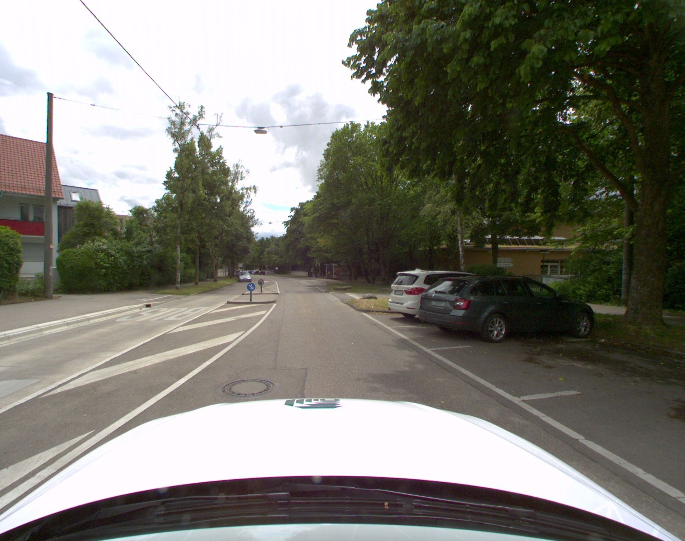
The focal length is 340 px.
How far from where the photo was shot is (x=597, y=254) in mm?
17538

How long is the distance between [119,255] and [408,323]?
1854cm

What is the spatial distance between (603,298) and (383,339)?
13.9 meters

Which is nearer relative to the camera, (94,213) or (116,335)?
(116,335)

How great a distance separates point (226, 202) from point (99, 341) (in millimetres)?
22831

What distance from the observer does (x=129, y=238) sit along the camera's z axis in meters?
21.9

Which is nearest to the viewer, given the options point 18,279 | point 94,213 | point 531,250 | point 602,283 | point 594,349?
point 594,349

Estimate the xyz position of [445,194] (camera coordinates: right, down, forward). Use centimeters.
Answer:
(490, -369, 1722)

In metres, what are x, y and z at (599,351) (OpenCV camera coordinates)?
(5.04, 1.59, 7.33)

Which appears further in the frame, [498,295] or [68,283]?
[68,283]

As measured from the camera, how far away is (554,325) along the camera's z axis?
28.2 ft

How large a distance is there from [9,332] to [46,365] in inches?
143

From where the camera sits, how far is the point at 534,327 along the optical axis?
27.1 ft

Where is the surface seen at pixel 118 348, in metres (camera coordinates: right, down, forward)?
(-4.53, 1.55, 6.38)

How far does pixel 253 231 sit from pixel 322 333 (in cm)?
5306

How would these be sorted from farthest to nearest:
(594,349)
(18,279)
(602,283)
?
(602,283) > (18,279) > (594,349)

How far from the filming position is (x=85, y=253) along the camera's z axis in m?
17.9

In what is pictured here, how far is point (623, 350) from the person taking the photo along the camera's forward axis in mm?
7472

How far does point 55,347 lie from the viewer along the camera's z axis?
6.52m

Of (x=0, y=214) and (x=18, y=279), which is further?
(x=0, y=214)

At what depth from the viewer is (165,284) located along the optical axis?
2977 centimetres

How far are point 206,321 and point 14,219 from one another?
22796mm

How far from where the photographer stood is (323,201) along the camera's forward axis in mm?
30634
